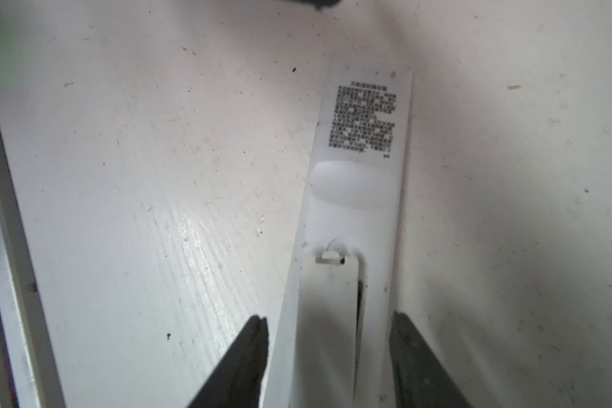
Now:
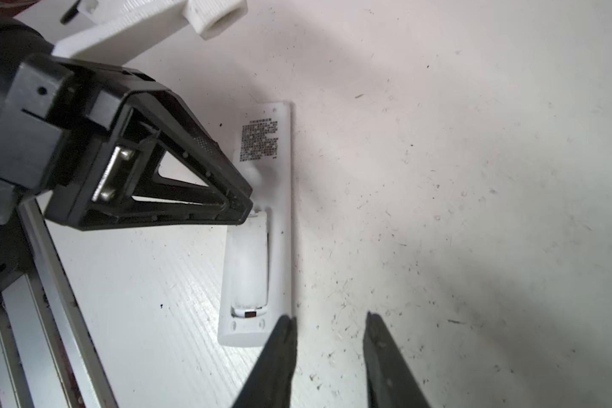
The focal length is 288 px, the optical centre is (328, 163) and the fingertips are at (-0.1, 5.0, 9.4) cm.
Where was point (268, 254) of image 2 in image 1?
[358, 338]
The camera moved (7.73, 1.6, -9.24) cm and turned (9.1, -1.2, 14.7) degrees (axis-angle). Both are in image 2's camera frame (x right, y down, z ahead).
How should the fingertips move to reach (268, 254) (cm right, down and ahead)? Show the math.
In image 1: (358, 338)
Lens distortion: small
Without the rotation = (358, 338) rotated by (-9.1, 1.2, -14.7) degrees = (423, 392)
Disparity in x = 423 - 268 = 155 px
Pixels from centre = 423 - 328 = 95 px
Depth = (focal length × move right - pixels from centre × move ahead) / disparity = (288 × 7.73 - 95 × (-9.24)) / 155 = (2226.24 - (-877.8)) / 155 = 3104.04 / 155 = 20.0 cm
Right of the camera ≈ -4.2 cm
Down from the camera ≈ 6.0 cm
Offset = (right, down, depth) - fingertips = (-4.2, 6.0, 20.0) - (-0.1, 5.0, 9.4) = (-4.1, 1.0, 10.6) cm
Between the fingers? no
